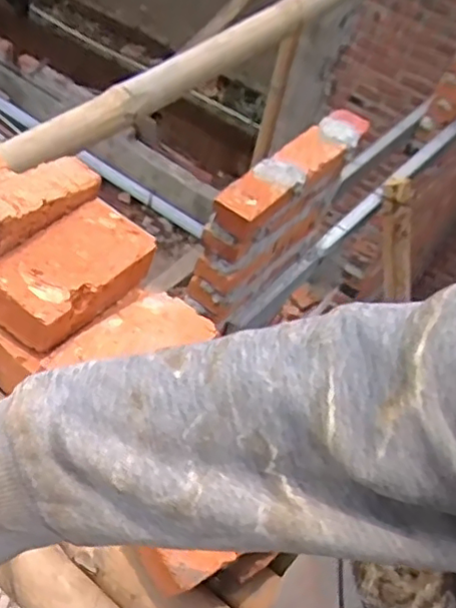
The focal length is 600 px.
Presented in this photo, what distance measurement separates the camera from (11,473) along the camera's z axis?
0.751 feet

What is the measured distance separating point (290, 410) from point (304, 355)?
0.84 inches

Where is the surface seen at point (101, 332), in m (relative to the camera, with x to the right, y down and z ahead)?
(-0.112, 0.026, 0.534)

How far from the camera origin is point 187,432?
0.730 feet

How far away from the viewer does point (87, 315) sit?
0.537 meters

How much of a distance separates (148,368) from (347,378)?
7.4 centimetres

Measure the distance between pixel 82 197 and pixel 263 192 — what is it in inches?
24.67

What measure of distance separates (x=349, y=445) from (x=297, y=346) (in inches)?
1.62

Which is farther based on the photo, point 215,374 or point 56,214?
point 56,214

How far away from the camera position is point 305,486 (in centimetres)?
23.0

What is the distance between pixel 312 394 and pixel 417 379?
0.033 m

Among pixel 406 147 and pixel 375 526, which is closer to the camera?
pixel 375 526

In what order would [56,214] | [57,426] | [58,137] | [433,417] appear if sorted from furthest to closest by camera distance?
1. [58,137]
2. [56,214]
3. [57,426]
4. [433,417]

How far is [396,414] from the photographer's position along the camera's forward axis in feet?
0.687

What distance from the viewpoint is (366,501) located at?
226 mm

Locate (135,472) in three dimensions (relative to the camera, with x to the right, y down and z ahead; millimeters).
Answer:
(-34, 63, 217)

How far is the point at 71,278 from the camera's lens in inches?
20.71

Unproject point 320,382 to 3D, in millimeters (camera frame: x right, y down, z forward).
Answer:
(32, 29, 219)

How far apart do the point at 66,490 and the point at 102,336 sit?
1.024 feet

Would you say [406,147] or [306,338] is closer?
[306,338]

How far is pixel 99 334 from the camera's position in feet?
1.740

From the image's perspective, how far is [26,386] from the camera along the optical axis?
25.0 cm

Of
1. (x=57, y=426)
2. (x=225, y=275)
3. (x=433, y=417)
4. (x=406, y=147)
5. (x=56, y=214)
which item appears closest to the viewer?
(x=433, y=417)
